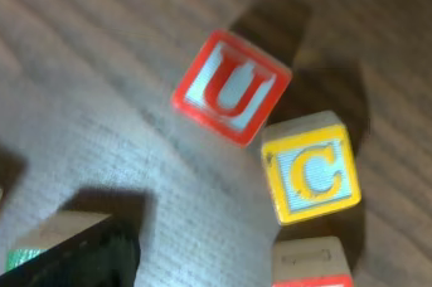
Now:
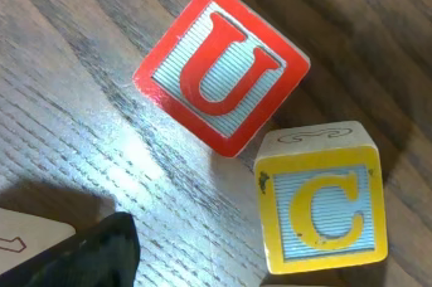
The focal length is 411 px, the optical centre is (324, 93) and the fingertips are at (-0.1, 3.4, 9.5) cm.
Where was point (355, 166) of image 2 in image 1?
[331, 140]
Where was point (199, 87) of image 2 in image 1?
[217, 99]
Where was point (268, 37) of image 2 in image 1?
[261, 60]
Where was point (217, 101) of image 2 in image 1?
[231, 107]
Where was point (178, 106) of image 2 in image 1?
[204, 114]
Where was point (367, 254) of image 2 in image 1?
[347, 200]
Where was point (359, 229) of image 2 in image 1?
[339, 183]
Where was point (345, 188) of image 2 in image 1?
[326, 156]
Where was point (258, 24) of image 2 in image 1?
[253, 52]
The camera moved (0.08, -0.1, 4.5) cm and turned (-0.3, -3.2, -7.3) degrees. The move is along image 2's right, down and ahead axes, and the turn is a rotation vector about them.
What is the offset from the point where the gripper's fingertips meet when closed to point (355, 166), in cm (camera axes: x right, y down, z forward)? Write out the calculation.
In image 1: (331, 140)
Lens distortion: small
Without the rotation = (331, 140) rotated by (0.3, 3.2, 7.3) degrees = (348, 140)
Parallax in y = 140 - 166 = -26 px
Pixels from centre = 140 - 93 = 47 px
Depth = (focal length · move down - pixels from centre · move ahead) / parallax = (411 · (-0.1) - 47 · 4.5) / (-26) = (-41.1 - 211.5) / (-26) = -252.6 / (-26) = 9.7 cm
Right of the camera = (x - centre x) · depth / focal length = (355 - 324) · 9.7 / 411 = 0.7 cm
Down from the camera = (y - centre y) · depth / focal length = (166 - 93) · 9.7 / 411 = 1.7 cm
From the fingertips = (right, down, depth) - fingertips = (0.7, 1.7, 9.7) - (-0.1, 3.4, 9.5) = (0.8, -1.7, 0.2) cm
Between the fingers? maybe
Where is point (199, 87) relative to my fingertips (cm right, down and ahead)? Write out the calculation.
In image 1: (217, 99)
Lens distortion: small
Without the rotation = (217, 99) rotated by (0.3, 3.2, 7.3) degrees = (241, 85)
Parallax in x = 241 - 199 = 42 px
Pixels from centre = 241 - 324 = -83 px
Depth = (focal length · move right - pixels from centre · move ahead) / parallax = (411 · 0.08 - (-83) · 4.5) / 42 = (32.88 - (-373.5)) / 42 = 406.38 / 42 = 9.7 cm
Right of the camera = (x - centre x) · depth / focal length = (199 - 324) · 9.7 / 411 = -3.0 cm
Down from the camera = (y - centre y) · depth / focal length = (87 - 93) · 9.7 / 411 = -0.1 cm
From the fingertips = (right, down, depth) - fingertips = (-3.0, -0.1, 9.7) - (-0.1, 3.4, 9.5) = (-2.9, -3.5, 0.2) cm
Between the fingers? no
